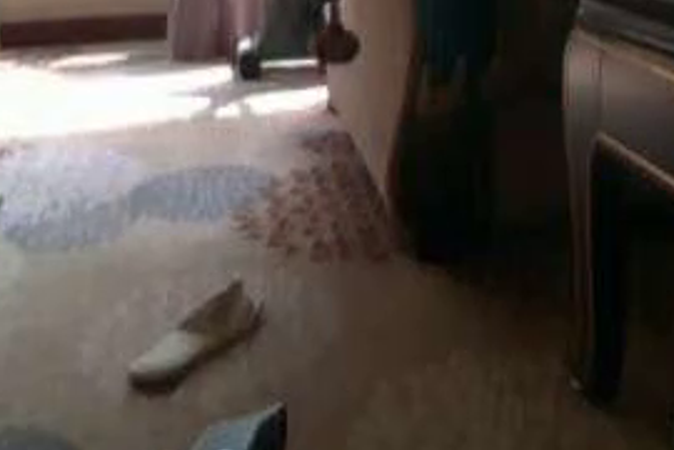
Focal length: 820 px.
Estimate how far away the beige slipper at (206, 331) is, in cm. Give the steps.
True size ≈ 23.2 cm
Opposite edges: (129, 382), (253, 301)
Size in the image = √((253 - 129)² + (382 - 301)²) = 148 px
Distance = focal length · true size / size in the image = 820 · 23.2 / 148 = 128.5 cm
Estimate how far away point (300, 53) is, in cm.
319.3
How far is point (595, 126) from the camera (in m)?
1.11
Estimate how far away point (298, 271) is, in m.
1.59
